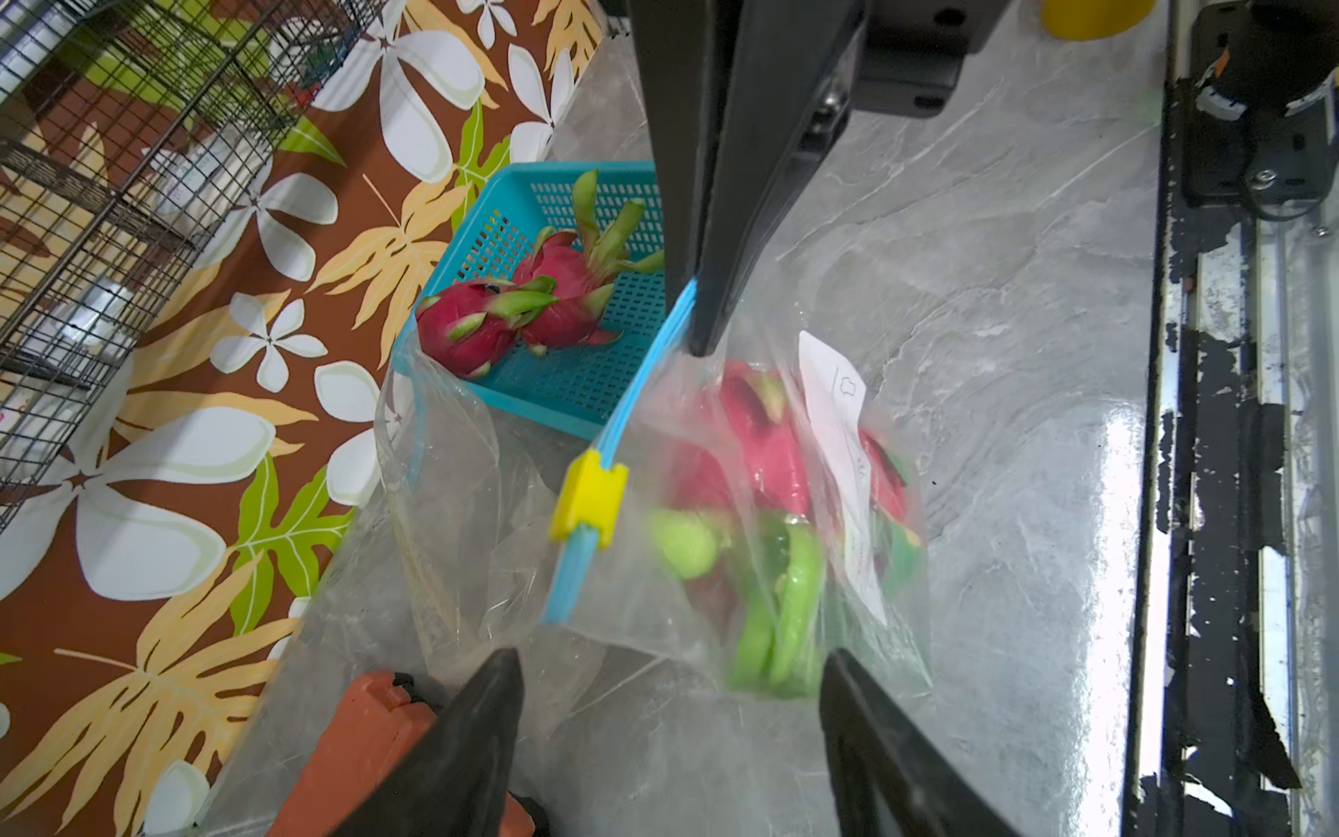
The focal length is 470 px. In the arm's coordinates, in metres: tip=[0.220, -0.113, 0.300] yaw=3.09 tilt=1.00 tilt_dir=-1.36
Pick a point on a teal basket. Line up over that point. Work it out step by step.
Teal basket: pixel (565, 388)
Where the gripper would land: (822, 675)
Error right in the picture ≈ -0.235 m
Error up in the picture ≈ 0.266 m
Picture right, in the arm's axes = (cos(yaw), sin(yaw)) = (cos(3.09), sin(3.09)) = (-0.999, 0.052)
Picture up, in the arm's axes = (-sin(yaw), cos(yaw)) = (-0.052, -0.999)
Move = error right · picture right + error up · picture up = -0.235 · (-0.999, 0.052) + 0.266 · (-0.052, -0.999) = (0.221, -0.278) m
New position = tip + move = (0.220, -0.113) + (0.221, -0.278) = (0.441, -0.391) m
Distance to move = √(0.221² + (-0.278)²) = 0.355 m
Lined up already (within 0.02 m)? 0.355 ≥ 0.02, so no
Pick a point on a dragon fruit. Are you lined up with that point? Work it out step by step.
Dragon fruit: pixel (471, 318)
Where the gripper would land: (822, 675)
Error right in the picture ≈ -0.251 m
Error up in the picture ≈ 0.269 m
Picture right, in the arm's axes = (cos(yaw), sin(yaw)) = (cos(3.09), sin(3.09)) = (-0.999, 0.052)
Picture up, in the arm's axes = (-sin(yaw), cos(yaw)) = (-0.052, -0.999)
Move = error right · picture right + error up · picture up = -0.251 · (-0.999, 0.052) + 0.269 · (-0.052, -0.999) = (0.237, -0.282) m
New position = tip + move = (0.220, -0.113) + (0.237, -0.282) = (0.457, -0.395) m
Distance to move = √(0.237² + (-0.282)²) = 0.368 m
Lined up (within 0.02 m)? 0.368 ≥ 0.02, so no
